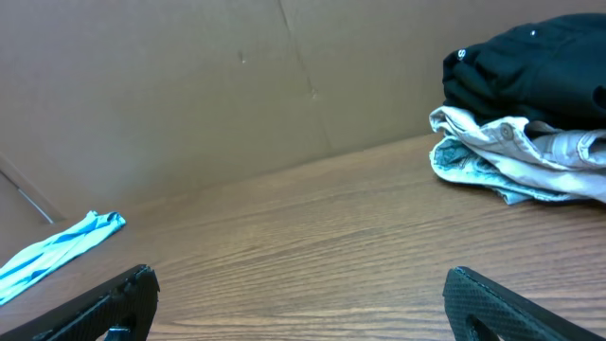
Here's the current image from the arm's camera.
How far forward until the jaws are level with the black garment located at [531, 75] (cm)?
Still 24.8 centimeters.
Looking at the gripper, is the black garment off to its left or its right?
The black garment? right.
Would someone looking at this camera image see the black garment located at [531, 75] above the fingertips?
Yes.
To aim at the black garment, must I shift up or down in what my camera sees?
Move the hand up.
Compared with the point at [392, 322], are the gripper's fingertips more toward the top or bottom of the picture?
The gripper's fingertips are nearer the top of the picture than the point at [392, 322].
